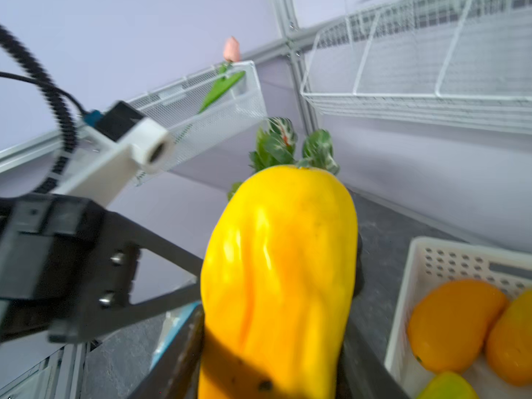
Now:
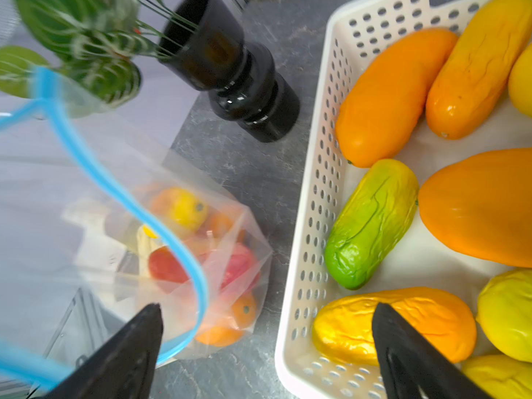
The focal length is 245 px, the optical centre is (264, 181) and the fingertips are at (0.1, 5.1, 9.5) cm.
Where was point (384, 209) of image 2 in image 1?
out of view
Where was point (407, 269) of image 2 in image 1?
out of view
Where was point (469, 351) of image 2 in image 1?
out of view
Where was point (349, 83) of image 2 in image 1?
[419, 292]
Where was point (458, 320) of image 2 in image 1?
out of view
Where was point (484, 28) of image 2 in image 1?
out of view
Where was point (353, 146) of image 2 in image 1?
[423, 347]
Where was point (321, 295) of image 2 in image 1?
out of view
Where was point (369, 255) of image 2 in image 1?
out of view
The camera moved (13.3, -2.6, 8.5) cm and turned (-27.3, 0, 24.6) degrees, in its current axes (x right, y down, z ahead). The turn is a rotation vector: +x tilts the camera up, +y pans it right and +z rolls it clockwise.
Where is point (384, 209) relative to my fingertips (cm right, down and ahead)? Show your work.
Match in image 1: out of view, so can't triangulate
Depth ≈ 21.2 cm
Right of the camera ≈ 10.4 cm
Down from the camera ≈ 2.2 cm
From the fingertips = (right, down, depth) − fingertips = (10.4, 2.2, 21.2) − (0.1, 5.1, 9.5) = (10.3, -2.9, 11.7) cm
Between the fingers? no
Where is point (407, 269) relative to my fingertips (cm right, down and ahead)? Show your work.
Match in image 1: out of view, so can't triangulate
Depth ≈ 22.5 cm
Right of the camera ≈ 13.1 cm
Down from the camera ≈ 7.6 cm
From the fingertips = (right, down, depth) − fingertips = (13.1, 7.6, 22.5) − (0.1, 5.1, 9.5) = (13.0, 2.5, 13.0) cm
Between the fingers? no
